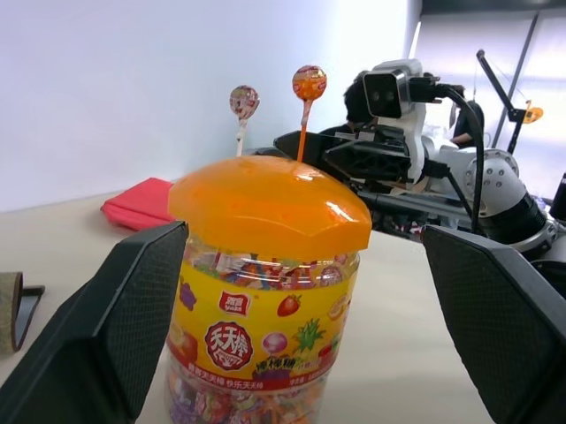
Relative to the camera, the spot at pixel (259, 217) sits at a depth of 186 millimetres.
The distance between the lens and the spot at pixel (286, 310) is 196 millimetres.
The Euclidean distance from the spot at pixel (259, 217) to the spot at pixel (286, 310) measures 55 millimetres.
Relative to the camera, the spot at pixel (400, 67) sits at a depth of 286 millimetres.
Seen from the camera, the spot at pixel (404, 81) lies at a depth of 281 millimetres.
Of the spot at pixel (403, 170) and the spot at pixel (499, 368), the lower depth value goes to the spot at pixel (499, 368).
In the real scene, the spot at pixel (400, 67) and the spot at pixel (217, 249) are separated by 213 millimetres, point to point.
